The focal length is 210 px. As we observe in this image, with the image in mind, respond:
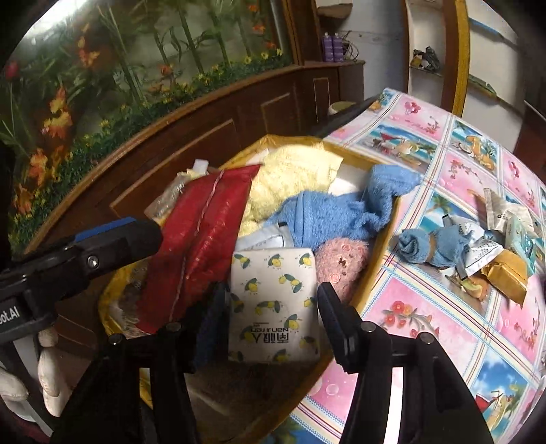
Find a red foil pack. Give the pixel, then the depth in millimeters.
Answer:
(201, 239), 144 millimeters

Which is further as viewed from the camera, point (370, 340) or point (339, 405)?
point (339, 405)

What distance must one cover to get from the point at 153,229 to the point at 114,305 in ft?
0.462

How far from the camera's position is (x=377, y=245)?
153 millimetres

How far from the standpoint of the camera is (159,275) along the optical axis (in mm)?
139

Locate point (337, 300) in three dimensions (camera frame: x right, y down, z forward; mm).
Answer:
(33, 34, 97)

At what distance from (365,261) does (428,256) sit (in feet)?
0.224

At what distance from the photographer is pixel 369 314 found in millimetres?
152

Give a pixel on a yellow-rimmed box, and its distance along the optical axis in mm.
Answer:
(381, 252), 136 mm

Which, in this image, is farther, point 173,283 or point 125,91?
point 125,91

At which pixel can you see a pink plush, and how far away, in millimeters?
(341, 262), 153 millimeters

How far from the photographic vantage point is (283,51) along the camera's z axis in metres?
0.863

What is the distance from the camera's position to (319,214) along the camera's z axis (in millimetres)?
162

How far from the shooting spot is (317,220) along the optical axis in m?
0.161

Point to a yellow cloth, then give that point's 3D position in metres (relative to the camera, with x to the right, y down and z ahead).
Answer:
(294, 174), at (0.022, -0.054, 0.193)

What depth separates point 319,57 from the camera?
100.3 cm

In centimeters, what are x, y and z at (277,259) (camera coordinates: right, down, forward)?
(0.5, 1.7, 13.2)

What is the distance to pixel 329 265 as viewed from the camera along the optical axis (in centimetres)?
15.0

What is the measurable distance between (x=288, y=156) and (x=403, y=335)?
7.88 inches

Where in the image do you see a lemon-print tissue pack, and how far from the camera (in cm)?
(273, 304), 11.6 cm

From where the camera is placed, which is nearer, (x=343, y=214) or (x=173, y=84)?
(x=343, y=214)

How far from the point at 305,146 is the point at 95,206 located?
825mm

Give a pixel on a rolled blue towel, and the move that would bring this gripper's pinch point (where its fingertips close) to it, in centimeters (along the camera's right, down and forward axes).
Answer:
(430, 247), offset (14.4, -2.2, 2.0)
